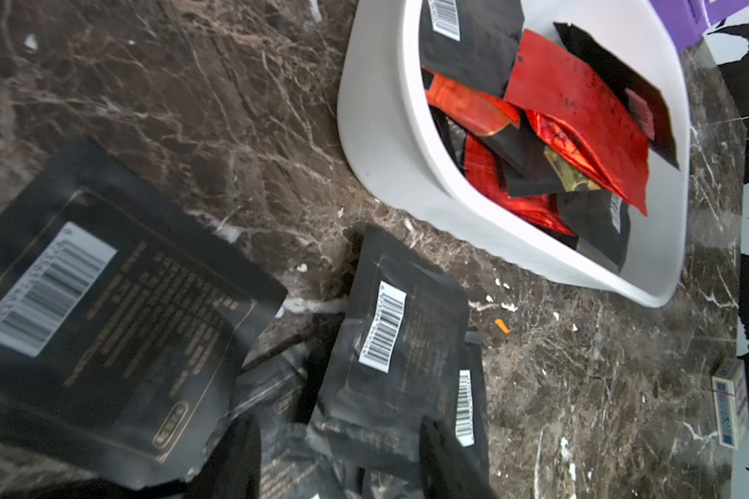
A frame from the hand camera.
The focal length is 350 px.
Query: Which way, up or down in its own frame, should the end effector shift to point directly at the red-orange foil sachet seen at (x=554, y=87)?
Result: up
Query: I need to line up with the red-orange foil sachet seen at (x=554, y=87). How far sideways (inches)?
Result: 4.2 inches to the right
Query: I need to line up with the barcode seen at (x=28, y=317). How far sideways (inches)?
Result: 3.7 inches to the left
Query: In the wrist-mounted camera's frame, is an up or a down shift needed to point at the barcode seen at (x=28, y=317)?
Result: up
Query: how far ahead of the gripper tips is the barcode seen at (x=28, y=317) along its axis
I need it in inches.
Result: 0.7 inches
